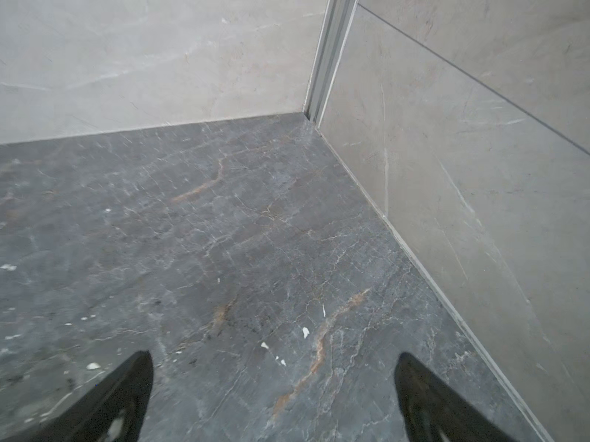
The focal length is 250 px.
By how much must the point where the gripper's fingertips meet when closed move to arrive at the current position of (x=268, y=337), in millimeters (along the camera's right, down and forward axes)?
(-20, 67, 171)

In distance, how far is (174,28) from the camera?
1.164 feet

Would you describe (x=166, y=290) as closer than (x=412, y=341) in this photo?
Yes

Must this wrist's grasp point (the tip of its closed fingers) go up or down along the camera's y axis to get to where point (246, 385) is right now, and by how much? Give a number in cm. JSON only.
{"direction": "down", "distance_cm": 9.8}

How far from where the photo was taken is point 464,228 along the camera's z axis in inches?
14.07

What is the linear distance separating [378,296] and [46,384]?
1.143ft

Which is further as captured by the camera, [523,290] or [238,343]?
[523,290]

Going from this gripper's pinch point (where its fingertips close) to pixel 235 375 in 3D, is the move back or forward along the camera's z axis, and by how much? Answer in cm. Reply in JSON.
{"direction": "forward", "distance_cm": 14.4}

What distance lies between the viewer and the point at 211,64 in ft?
1.352

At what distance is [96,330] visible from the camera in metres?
0.231

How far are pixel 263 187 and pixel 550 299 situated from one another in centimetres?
36.3

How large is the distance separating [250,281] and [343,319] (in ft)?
0.383

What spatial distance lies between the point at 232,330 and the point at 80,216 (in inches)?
9.43

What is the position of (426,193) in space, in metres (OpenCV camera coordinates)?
(0.197, -0.039, 0.396)

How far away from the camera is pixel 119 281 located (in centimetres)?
26.2

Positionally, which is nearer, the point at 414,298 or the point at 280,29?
the point at 414,298

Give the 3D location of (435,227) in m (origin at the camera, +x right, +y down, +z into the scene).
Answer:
(0.210, 0.009, 0.394)

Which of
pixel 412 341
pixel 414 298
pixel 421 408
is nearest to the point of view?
pixel 421 408

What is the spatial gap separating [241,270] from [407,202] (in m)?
0.293

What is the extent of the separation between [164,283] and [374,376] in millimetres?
247

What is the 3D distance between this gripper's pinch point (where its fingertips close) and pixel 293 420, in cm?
18.3

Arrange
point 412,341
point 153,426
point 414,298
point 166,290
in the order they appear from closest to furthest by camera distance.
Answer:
point 153,426, point 166,290, point 412,341, point 414,298

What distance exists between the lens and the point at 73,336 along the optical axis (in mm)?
224

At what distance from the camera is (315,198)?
0.398 m

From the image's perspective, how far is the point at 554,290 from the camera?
0.291m

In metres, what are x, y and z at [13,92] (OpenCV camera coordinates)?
(-0.396, -0.171, 0.314)

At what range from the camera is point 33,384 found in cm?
19.7
